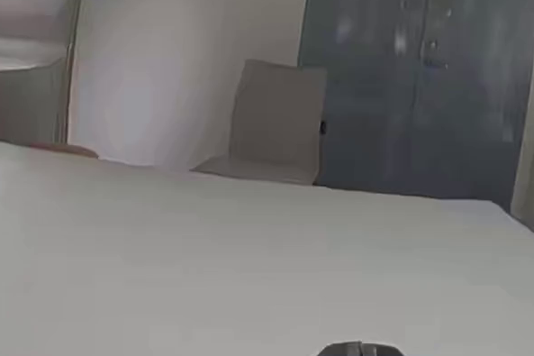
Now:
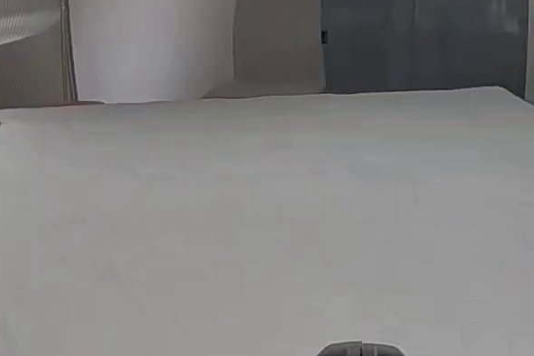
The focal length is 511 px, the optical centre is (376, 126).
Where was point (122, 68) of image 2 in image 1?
[118, 122]
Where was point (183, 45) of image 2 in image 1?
[181, 107]
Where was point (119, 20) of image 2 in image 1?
[122, 70]
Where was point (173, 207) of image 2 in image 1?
[163, 290]
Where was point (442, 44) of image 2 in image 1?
[436, 146]
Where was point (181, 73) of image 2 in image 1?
[176, 139]
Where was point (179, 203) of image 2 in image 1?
[170, 286]
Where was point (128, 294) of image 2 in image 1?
out of view
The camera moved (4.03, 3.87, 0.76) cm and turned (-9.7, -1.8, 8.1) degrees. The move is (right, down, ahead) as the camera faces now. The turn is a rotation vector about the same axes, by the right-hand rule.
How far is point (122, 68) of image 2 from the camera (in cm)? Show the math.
Match in image 1: (118, 122)
Lens distortion: too large to triangulate
Depth by eye: about 277.3 cm
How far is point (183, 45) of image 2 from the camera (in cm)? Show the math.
Match in image 1: (181, 107)
Lens distortion: too large to triangulate
Depth by eye: about 280.7 cm
